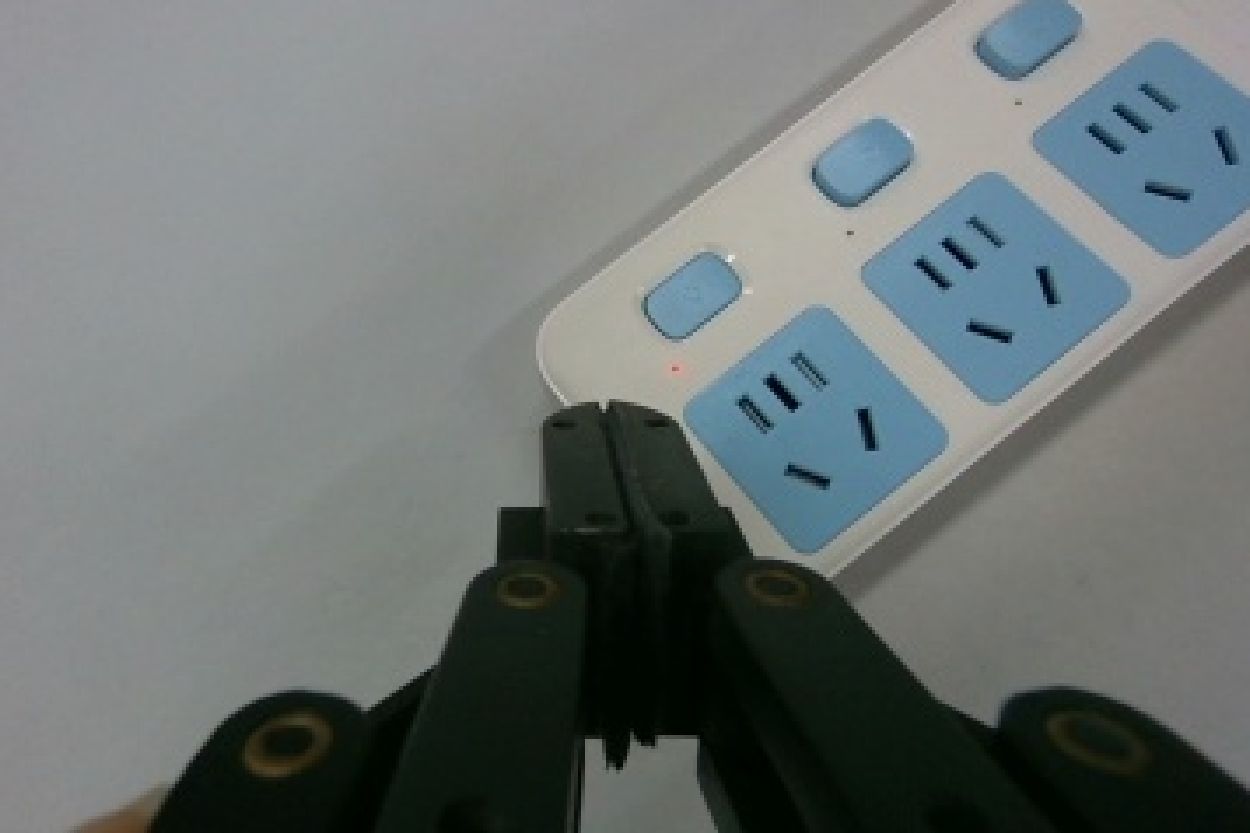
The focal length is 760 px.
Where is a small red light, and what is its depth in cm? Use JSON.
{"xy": [674, 369], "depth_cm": 14.2}
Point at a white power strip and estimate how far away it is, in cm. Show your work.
Pixel: (625, 351)
Opposite edges: (833, 93), (1067, 386)
Size in the image = sqrt((1067 - 833)^2 + (386 - 93)^2) = 375 px
Physical size: about 7.1 cm
Distance = focal length * physical size / size in the image = 760 * 7.1 / 375 = 14.4 cm
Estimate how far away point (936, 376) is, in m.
0.134
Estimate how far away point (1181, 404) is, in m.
0.155
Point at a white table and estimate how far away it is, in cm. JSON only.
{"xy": [152, 257], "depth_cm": 19.9}
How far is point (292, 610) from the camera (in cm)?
17.0
